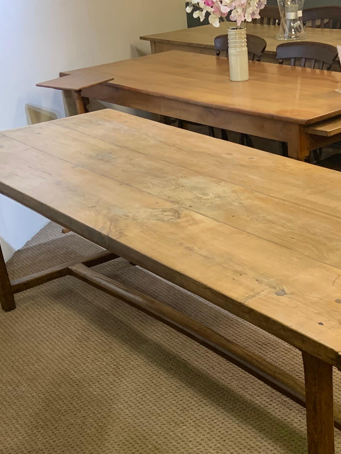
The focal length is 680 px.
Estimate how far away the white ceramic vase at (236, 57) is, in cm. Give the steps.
Endpoints: (237, 27), (238, 81)
True size ≈ 27.4 cm
Size in the image = √((238 - 237)² + (81 - 27)²) = 54 px
Distance from the camera = focal length · true size / size in the image = 680 · 27.4 / 54 = 345.0 cm
